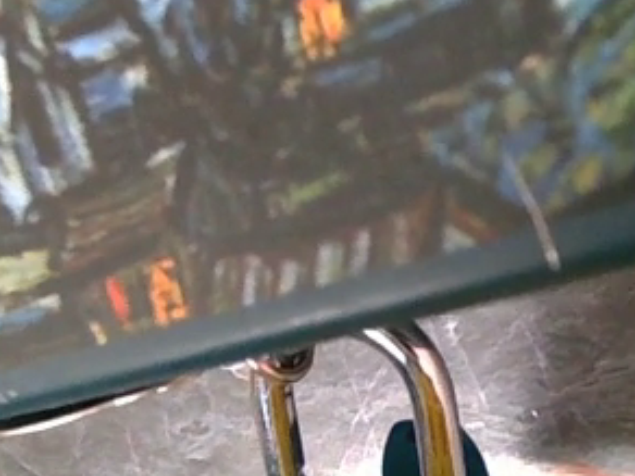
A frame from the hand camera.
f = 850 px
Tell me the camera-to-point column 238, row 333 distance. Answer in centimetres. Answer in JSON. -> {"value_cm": 5.2}
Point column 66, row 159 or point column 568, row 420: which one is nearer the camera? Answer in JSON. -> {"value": "point column 66, row 159"}
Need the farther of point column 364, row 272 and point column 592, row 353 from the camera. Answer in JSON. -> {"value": "point column 592, row 353"}
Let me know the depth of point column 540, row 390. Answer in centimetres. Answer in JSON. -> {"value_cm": 11.6}
